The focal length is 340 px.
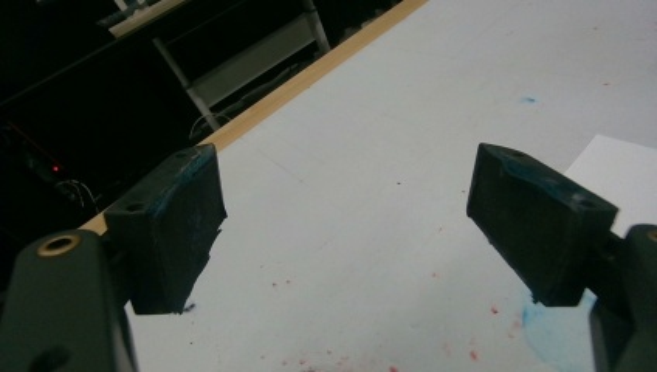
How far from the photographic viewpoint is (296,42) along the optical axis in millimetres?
1801

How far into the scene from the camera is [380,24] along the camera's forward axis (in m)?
0.578

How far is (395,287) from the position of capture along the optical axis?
0.229m

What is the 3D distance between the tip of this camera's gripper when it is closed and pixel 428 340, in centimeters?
14.3

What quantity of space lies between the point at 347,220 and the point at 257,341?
0.114 metres

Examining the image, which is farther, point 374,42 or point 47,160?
point 47,160

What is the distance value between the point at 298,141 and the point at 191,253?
31.2cm

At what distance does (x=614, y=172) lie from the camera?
23.1cm

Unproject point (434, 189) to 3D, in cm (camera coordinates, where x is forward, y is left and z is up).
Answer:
(27.5, -8.7, -0.3)

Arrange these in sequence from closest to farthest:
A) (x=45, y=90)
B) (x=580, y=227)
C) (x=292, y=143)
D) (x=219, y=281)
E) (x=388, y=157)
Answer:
(x=580, y=227) → (x=219, y=281) → (x=388, y=157) → (x=292, y=143) → (x=45, y=90)

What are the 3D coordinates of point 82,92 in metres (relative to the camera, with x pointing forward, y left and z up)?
(1.436, 1.059, 0.405)

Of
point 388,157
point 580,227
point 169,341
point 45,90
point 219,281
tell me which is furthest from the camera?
point 45,90

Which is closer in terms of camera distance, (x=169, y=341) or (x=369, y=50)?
(x=169, y=341)

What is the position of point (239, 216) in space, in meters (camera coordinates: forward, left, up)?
(0.333, 0.089, -0.030)

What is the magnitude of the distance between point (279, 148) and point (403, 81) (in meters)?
0.168

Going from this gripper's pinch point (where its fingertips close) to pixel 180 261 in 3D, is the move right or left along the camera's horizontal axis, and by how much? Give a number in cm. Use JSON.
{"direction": "left", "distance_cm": 4.0}

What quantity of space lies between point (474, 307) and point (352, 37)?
1.677 ft

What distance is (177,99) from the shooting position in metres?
1.610

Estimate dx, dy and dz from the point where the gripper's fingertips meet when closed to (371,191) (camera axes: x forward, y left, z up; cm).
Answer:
(19.0, -3.3, -0.9)

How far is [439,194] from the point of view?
0.887 ft

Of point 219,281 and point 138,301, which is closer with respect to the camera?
point 138,301

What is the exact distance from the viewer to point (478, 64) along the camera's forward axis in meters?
0.375

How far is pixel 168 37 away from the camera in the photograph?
1.441m

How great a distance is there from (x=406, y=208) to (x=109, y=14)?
134.9 cm

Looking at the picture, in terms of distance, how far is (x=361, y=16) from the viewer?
2.064 meters

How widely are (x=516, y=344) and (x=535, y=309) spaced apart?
2.4cm

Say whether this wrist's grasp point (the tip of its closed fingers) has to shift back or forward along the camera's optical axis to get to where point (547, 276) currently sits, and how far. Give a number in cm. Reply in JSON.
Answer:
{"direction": "back", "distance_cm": 3.2}
